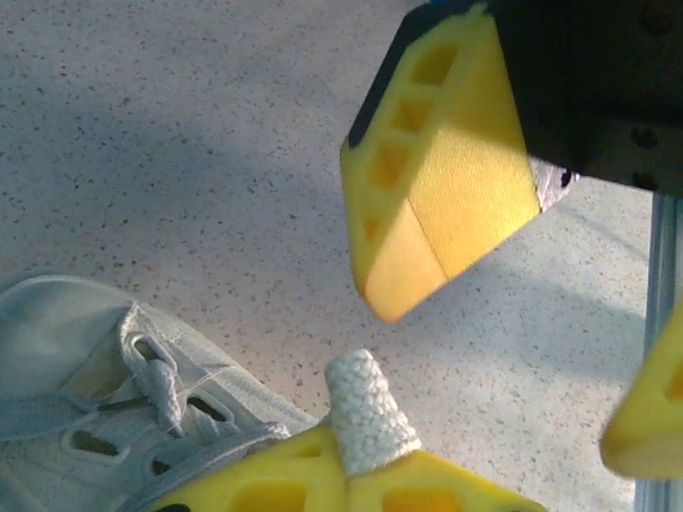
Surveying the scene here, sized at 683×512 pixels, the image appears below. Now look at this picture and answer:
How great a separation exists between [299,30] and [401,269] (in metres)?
0.394

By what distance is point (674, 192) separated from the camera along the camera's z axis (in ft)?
0.418

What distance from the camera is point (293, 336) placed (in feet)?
0.923

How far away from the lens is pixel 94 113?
305mm

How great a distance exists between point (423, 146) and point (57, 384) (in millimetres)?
155

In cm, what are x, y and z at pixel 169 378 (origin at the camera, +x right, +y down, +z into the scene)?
(-6.2, 4.4, 17.9)

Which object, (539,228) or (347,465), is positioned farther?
(539,228)

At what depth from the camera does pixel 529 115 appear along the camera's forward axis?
4.73 inches

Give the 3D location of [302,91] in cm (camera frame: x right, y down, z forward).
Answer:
(-3.1, -12.9, 40.0)

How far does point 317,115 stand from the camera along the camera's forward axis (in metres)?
0.391

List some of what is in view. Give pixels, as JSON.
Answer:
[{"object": "lace", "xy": [369, 409]}]

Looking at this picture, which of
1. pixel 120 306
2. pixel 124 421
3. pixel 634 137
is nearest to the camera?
pixel 634 137

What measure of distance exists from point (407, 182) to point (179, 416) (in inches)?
4.77

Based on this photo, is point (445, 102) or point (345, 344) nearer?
point (445, 102)

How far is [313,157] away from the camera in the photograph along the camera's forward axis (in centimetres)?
36.5

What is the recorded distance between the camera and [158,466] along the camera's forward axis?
16.8 centimetres

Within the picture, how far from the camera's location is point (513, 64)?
11.0cm

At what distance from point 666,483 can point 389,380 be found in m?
0.222
